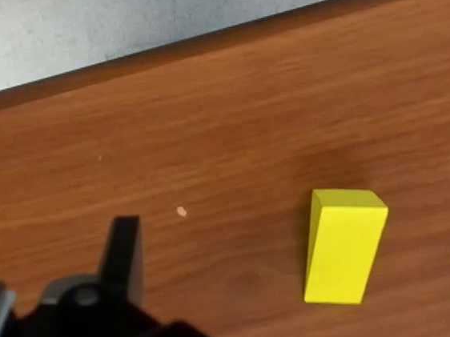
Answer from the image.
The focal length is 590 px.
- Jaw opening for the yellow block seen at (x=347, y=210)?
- approximately 3.1cm
